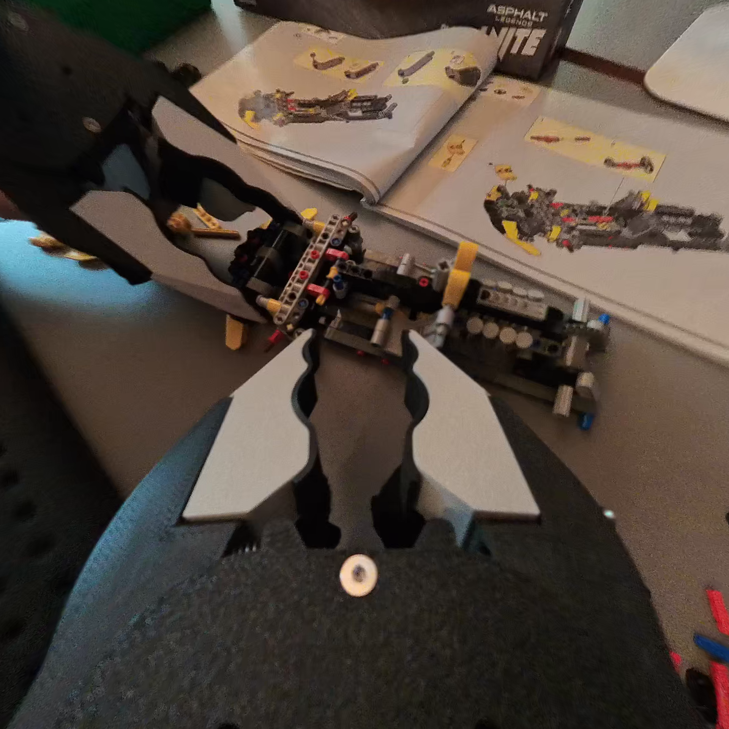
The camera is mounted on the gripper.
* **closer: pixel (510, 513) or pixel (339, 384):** pixel (510, 513)
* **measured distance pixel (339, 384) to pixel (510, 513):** 13.4 cm
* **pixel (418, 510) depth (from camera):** 7.5 cm
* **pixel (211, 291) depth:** 17.1 cm
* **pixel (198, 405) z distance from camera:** 19.0 cm
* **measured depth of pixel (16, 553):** 14.5 cm
